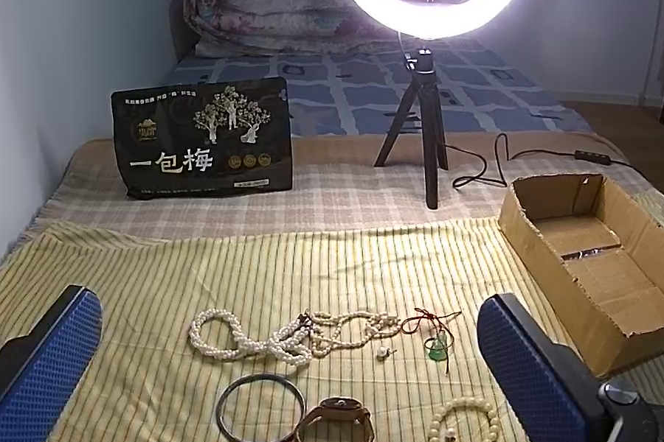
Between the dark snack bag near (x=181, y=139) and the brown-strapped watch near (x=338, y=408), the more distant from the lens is the dark snack bag.
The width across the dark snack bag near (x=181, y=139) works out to 147 millimetres.
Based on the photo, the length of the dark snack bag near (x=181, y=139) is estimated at 236 millimetres.
